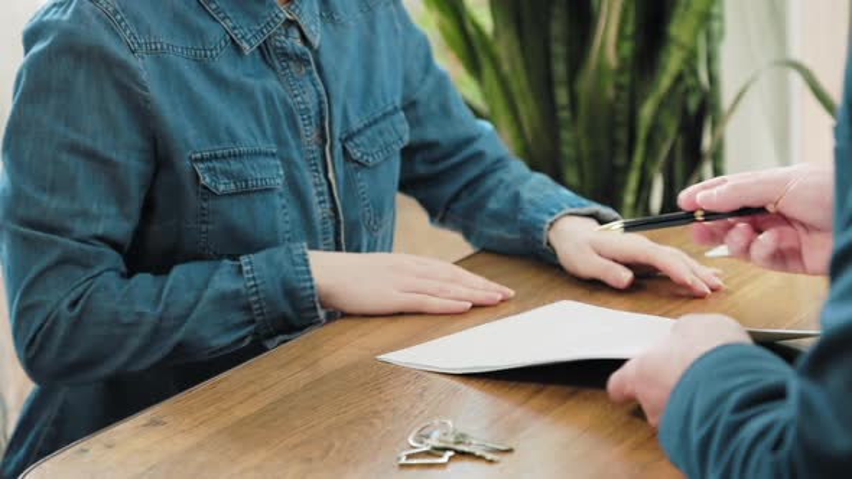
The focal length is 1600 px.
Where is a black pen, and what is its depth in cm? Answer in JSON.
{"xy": [677, 220], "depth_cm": 129.3}
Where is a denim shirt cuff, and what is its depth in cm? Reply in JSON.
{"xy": [282, 293], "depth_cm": 129.8}
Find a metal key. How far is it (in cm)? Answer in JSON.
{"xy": [458, 447], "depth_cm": 103.7}
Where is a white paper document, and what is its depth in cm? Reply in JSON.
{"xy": [548, 341], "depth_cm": 118.0}
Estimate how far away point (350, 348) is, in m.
1.222
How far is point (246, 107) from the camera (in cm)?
136.8
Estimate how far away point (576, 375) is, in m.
1.142
